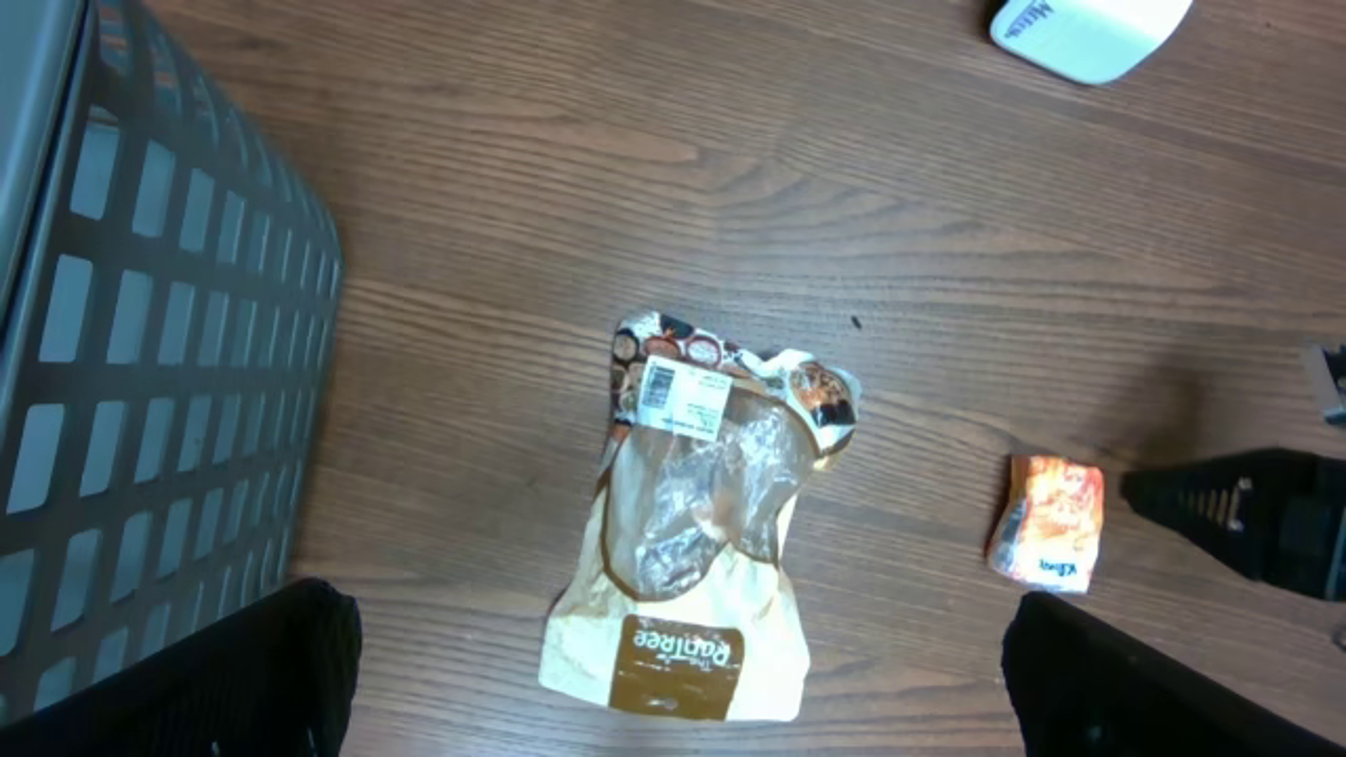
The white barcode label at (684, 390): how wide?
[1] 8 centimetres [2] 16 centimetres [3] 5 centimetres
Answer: 3
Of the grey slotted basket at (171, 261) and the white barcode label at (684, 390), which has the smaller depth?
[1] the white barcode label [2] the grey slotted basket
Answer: 2
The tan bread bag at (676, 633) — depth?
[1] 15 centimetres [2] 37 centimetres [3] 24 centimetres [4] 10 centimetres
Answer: 2
